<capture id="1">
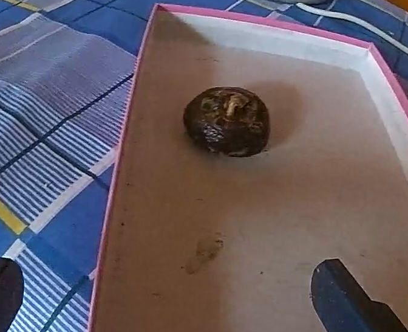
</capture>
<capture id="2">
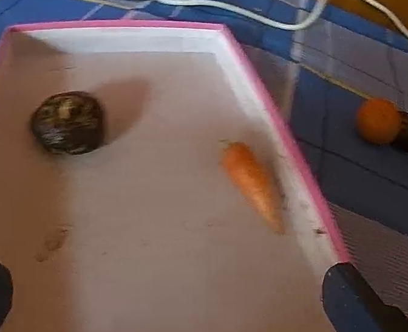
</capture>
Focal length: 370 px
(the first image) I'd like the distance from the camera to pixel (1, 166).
~18 centimeters

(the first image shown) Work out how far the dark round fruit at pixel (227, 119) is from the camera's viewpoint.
~20 centimeters

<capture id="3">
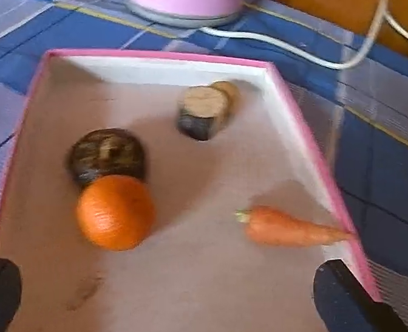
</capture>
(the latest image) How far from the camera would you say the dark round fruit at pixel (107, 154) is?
~20 centimeters

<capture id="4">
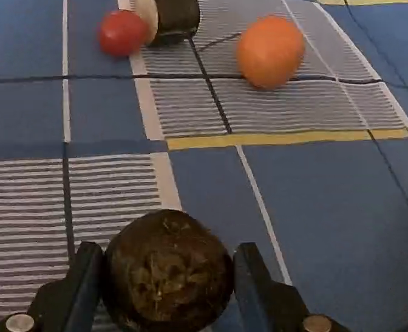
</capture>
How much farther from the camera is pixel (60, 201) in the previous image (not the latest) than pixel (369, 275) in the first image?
3 centimeters

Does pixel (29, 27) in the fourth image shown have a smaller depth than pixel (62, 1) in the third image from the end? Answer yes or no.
yes

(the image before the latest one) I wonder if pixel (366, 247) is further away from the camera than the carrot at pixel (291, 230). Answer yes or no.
yes

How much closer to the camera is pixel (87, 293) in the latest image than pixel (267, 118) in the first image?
12 centimeters

